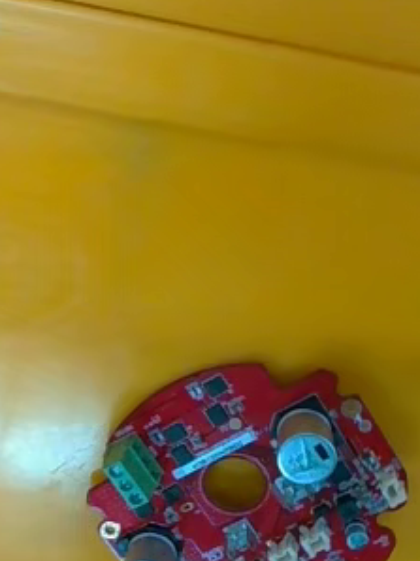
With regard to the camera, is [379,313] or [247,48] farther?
[379,313]

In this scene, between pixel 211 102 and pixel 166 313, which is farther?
pixel 166 313

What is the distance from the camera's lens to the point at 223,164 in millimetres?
185

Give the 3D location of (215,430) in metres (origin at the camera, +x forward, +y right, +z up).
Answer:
(0.213, 0.002, -0.043)

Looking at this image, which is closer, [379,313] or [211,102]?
[211,102]

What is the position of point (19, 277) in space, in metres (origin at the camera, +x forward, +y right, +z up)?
(0.197, -0.050, 0.001)

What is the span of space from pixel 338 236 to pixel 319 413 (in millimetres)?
51

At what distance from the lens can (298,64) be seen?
11.5 centimetres

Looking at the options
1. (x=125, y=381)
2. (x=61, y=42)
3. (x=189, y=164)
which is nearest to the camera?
(x=61, y=42)

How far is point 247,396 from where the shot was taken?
8.29 inches

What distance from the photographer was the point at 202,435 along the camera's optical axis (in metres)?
0.214

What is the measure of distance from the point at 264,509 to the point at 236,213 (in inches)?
3.62

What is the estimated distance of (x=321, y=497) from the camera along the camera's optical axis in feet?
0.715

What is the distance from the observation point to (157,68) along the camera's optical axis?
0.377ft

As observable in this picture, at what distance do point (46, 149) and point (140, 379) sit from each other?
70mm

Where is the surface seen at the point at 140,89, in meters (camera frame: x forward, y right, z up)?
(0.116, -0.011, 0.030)

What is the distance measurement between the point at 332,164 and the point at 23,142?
0.251ft

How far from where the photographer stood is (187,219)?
19.1cm

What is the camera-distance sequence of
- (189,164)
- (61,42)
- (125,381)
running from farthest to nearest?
(125,381) → (189,164) → (61,42)

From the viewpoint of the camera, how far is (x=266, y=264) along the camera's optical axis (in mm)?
197

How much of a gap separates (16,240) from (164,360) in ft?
0.173

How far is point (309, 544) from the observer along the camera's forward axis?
21.7cm
